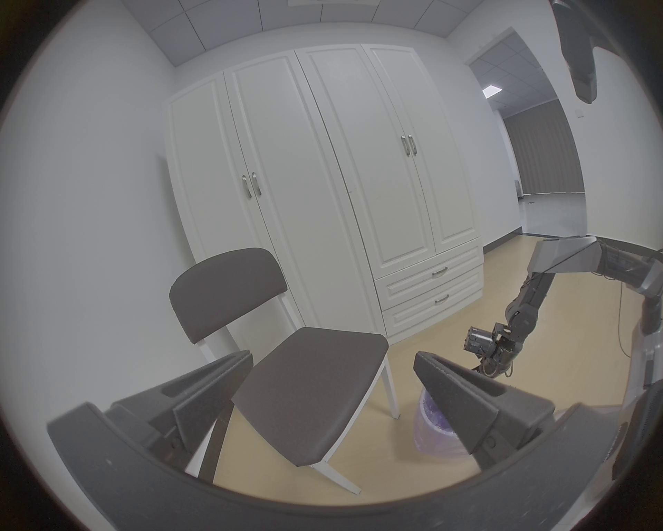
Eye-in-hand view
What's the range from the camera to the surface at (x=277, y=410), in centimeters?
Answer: It's 32.8 cm away.
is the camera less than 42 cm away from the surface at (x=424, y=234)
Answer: no
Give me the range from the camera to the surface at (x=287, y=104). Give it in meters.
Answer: That's 0.649 m.
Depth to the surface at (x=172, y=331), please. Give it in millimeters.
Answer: That's 648 mm.
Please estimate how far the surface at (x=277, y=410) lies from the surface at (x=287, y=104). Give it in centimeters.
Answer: Close to 113.8 cm.
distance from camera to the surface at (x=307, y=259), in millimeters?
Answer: 817 mm from the camera.
